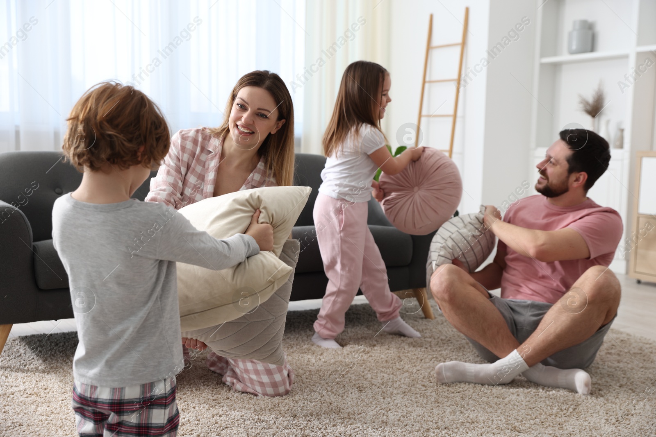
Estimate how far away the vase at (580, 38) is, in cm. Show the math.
Edges: (580, 19), (580, 52)
Real size ≈ 24.6 cm
Size in the image = 52 − 19 = 33 px
Focal length ≈ 560 px
Depth = focal length × real size ÷ size in the image = 560 × 24.6 ÷ 33 = 417.5 cm
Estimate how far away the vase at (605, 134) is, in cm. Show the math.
Edges: (608, 119), (611, 146)
Real size ≈ 19.6 cm
Size in the image = √((611 − 608)² + (146 − 119)²) = 27 px
Depth = focal length × real size ÷ size in the image = 560 × 19.6 ÷ 27 = 406.5 cm
